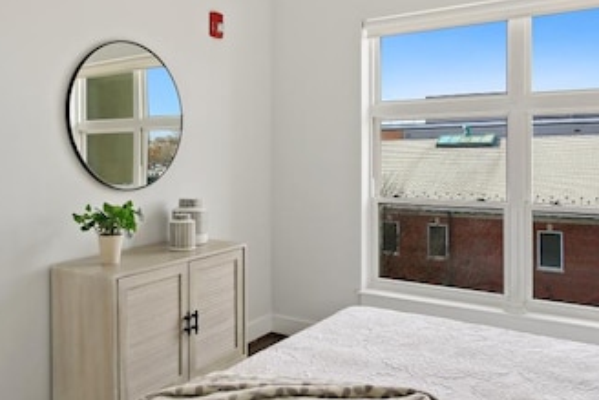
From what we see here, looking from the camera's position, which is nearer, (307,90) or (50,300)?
(50,300)

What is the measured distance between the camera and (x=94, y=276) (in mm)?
2237

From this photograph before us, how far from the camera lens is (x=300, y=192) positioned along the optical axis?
372cm

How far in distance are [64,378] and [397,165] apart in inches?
88.3

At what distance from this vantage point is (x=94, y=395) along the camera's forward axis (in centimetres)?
231

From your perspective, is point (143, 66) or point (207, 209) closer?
point (143, 66)

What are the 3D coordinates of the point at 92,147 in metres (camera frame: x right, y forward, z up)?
(-1.00, 2.54, 0.26)

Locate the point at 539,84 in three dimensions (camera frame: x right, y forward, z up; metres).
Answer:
(1.35, 3.04, 0.66)

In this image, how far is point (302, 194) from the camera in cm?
371

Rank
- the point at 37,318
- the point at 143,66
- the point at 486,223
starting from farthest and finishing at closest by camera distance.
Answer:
the point at 486,223
the point at 143,66
the point at 37,318

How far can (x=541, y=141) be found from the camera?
3.08 m

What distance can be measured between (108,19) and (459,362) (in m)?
2.18

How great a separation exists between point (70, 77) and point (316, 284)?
2.07 m

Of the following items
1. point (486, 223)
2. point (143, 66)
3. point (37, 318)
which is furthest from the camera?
point (486, 223)

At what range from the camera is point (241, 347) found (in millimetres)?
3012

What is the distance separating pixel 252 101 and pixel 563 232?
2049mm

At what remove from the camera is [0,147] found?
216 centimetres

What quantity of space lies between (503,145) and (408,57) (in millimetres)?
803

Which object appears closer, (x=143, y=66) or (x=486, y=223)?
(x=143, y=66)

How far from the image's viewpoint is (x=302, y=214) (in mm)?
3727

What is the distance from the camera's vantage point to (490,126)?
3.20 metres

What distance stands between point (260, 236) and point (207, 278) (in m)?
1.04

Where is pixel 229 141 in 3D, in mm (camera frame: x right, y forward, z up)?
(-456, 3427, 385)
